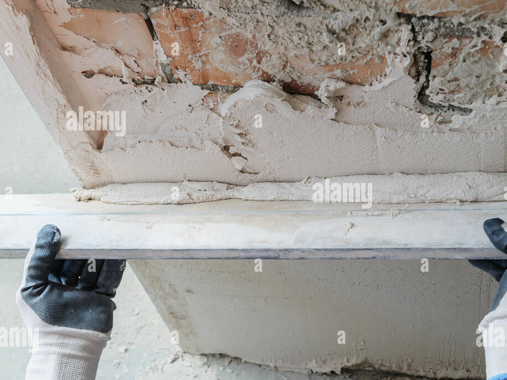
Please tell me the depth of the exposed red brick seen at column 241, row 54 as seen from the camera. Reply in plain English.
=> Depth: 32.0 inches.
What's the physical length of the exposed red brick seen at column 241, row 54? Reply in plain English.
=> 9.3 inches end to end.
